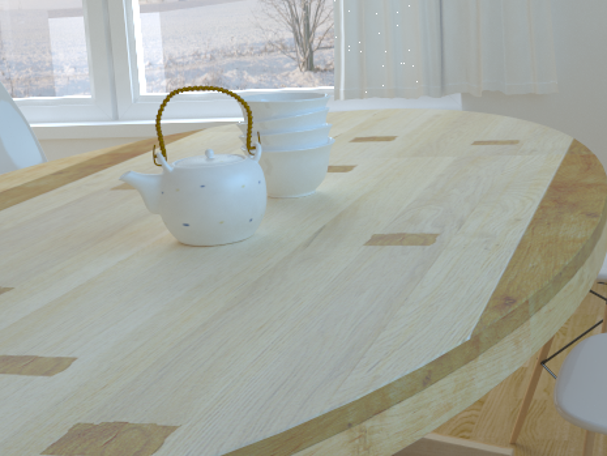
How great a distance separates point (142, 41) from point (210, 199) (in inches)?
118

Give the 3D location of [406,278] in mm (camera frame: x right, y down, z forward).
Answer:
(118, 58, 1330)

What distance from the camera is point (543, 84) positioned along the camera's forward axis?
12.4ft

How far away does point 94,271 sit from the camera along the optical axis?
4.86ft

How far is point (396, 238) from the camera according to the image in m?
1.52

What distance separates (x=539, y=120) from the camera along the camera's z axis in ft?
12.8

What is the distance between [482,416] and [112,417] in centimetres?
191

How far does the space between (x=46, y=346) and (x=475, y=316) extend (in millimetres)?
432

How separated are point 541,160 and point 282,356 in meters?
1.01

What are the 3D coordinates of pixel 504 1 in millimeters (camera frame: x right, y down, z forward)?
(672, -753, 3782)

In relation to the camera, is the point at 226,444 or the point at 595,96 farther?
the point at 595,96

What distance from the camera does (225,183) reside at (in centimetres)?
152

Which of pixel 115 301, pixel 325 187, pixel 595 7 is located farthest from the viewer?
pixel 595 7

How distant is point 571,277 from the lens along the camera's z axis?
136 cm

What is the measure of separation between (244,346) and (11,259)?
0.55 metres

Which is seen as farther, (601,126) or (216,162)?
(601,126)

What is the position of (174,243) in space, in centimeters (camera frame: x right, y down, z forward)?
(-17, 2, 159)

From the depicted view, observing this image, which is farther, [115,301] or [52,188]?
[52,188]

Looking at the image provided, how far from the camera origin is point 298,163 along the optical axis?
5.89ft

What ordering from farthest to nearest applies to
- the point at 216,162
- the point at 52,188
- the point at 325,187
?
the point at 52,188 → the point at 325,187 → the point at 216,162

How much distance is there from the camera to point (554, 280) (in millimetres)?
1295

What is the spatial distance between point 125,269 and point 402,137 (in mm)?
1002

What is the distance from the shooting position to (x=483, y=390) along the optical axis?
3.76 ft
